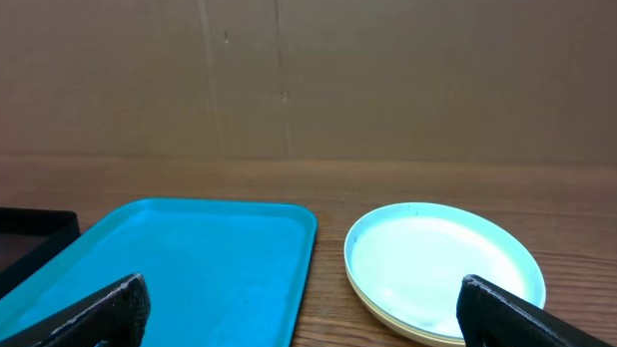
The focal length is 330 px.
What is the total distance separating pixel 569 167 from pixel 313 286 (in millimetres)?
512

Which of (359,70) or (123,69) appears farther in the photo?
(123,69)

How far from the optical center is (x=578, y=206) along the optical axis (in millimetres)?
448

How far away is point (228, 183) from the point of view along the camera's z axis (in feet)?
1.87

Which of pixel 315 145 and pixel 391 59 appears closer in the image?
pixel 391 59

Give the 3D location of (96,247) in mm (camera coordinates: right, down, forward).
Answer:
(-278, 97, 414)

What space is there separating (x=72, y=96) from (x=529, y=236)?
0.88 meters

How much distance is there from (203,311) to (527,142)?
0.58m

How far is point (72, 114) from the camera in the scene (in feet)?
2.33

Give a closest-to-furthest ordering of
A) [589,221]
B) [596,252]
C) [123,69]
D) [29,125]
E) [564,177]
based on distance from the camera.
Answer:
[596,252] < [589,221] < [564,177] < [123,69] < [29,125]

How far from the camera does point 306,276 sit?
1.109ft

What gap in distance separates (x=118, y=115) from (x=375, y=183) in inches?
22.27

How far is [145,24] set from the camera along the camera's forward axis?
59.9cm

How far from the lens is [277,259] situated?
0.38m

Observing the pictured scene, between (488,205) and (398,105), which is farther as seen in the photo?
(398,105)

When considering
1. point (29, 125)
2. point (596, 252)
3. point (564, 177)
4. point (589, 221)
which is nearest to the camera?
point (596, 252)

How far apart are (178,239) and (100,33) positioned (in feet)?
1.56

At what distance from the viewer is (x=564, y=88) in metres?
0.53

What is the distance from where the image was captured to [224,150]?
681 mm

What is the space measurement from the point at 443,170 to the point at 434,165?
26 millimetres

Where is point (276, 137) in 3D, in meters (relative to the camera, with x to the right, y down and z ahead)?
(-0.065, -0.073, 0.648)

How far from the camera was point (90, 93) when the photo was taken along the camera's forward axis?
2.233 ft

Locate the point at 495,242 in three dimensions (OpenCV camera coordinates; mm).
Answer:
(208, 77, 362)
